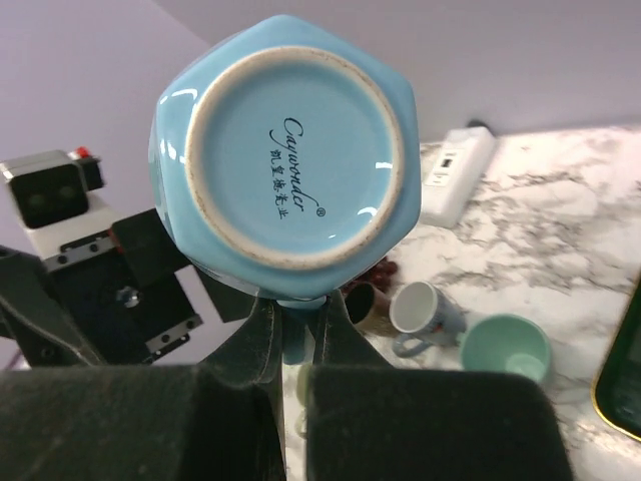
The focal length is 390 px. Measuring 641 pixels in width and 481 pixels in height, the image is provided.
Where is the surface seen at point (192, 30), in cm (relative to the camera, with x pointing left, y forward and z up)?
(27.1, 81.1, 44.1)

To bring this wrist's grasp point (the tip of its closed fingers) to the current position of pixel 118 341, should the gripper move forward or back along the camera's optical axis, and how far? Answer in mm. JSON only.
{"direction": "forward", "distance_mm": 112}

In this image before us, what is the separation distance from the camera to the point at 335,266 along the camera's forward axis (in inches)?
3.83

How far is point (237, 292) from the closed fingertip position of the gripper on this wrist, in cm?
13.4

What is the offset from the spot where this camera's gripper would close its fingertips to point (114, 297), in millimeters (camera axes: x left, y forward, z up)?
(138, 121, -18)

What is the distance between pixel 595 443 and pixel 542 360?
0.277ft

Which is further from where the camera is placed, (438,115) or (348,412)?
(438,115)

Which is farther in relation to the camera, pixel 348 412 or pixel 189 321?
pixel 189 321

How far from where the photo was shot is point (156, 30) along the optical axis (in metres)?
0.772

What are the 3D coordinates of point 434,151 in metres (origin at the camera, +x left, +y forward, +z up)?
(-0.209, 0.740, 0.171)

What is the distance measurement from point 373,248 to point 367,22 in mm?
563

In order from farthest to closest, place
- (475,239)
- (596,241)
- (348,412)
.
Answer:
(475,239)
(596,241)
(348,412)

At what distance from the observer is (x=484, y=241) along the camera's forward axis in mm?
561

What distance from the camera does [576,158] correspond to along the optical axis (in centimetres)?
51.4

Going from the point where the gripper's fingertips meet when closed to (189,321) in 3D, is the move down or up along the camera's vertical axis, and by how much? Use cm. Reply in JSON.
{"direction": "down", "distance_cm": 3.9}

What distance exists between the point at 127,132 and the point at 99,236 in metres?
0.587

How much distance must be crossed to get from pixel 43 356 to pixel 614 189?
0.572m

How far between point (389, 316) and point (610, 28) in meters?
0.411

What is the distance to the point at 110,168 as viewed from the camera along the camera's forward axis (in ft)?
2.508

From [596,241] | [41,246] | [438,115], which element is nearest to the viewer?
[41,246]

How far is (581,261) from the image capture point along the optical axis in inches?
17.63

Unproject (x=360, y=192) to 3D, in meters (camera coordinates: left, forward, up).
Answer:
(-0.009, 0.098, 0.012)

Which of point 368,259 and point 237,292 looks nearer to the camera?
point 368,259

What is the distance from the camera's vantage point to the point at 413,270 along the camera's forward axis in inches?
25.03

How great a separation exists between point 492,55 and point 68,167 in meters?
0.496

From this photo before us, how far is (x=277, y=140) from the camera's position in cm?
9.4

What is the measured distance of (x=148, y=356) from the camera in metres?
0.268
